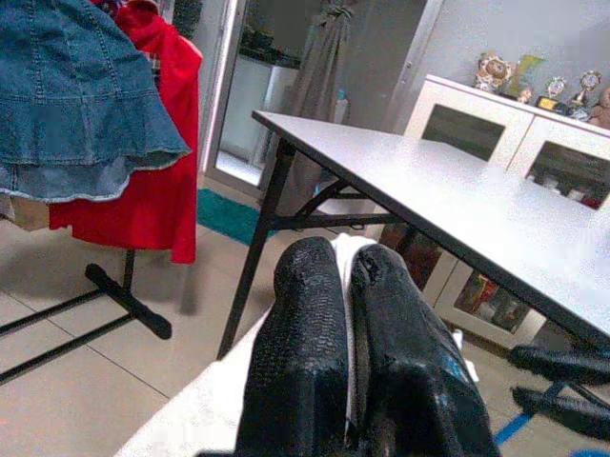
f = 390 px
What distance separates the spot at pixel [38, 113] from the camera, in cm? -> Roughly 68.7 cm from the viewpoint.
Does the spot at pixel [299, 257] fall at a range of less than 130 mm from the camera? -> yes
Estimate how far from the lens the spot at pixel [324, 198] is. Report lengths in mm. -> Depth: 834 mm.
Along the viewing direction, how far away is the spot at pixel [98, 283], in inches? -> Looks like 44.0 in.
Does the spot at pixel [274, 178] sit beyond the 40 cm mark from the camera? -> yes
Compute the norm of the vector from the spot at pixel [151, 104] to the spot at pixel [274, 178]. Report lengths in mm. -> That's roughly 272 mm.
